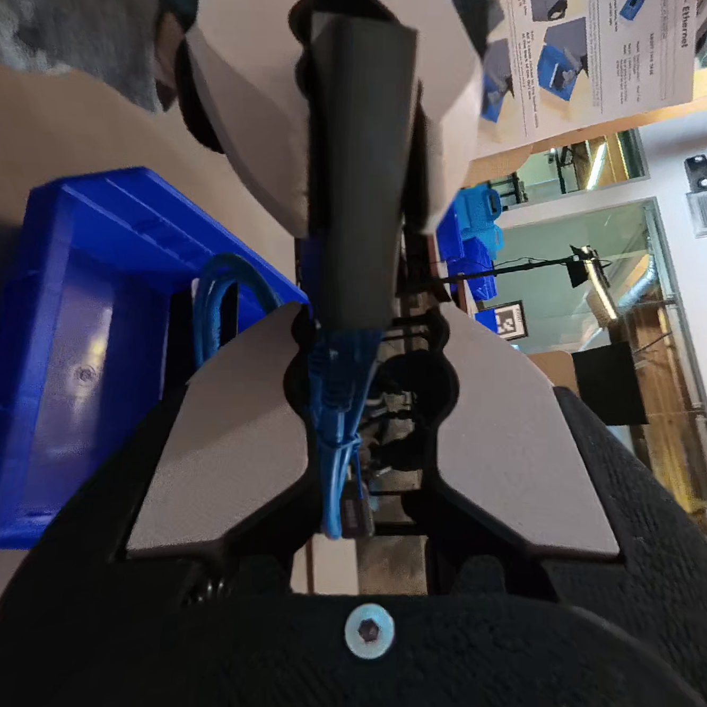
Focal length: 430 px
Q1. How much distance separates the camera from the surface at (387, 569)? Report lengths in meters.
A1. 3.026

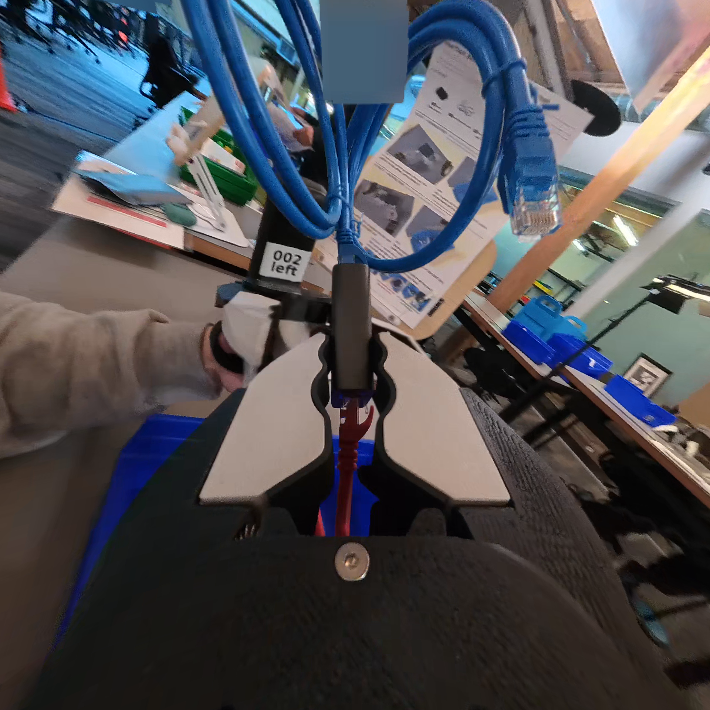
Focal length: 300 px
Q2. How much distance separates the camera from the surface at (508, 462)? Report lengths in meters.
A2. 0.071

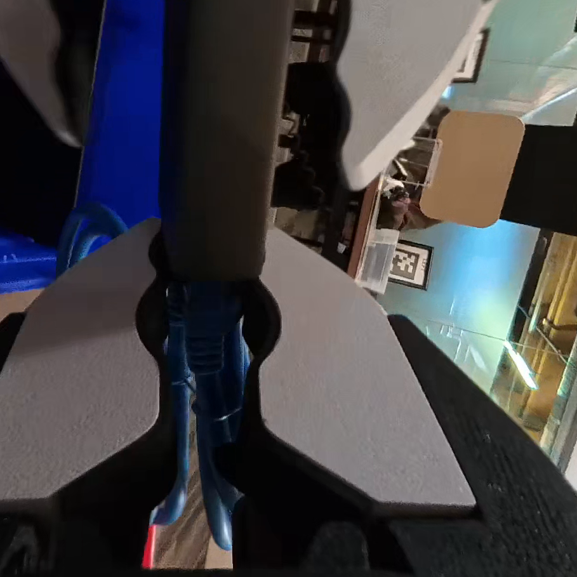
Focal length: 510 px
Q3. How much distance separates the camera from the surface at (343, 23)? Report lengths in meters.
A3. 0.089

